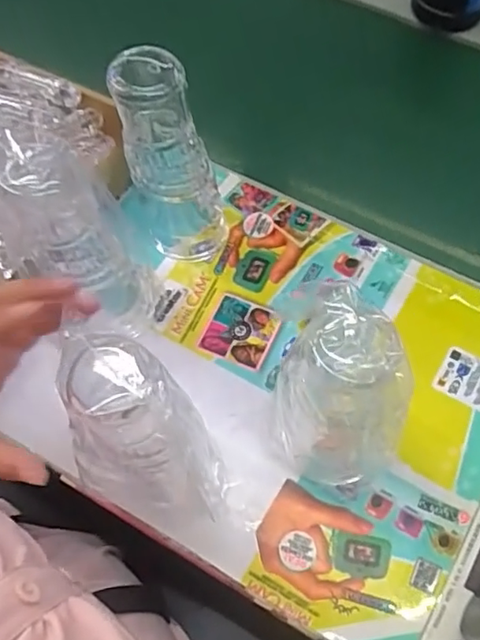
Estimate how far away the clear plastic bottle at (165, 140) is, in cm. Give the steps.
Edges: (135, 46), (196, 260)
Real size: about 18.7 cm
Apparent size = sqrt((196 - 135)^2 + (260 - 46)^2) = 223 px
Focal length: about 580 px
Depth = focal length * real size / apparent size = 580 * 18.7 / 223 = 48.6 cm
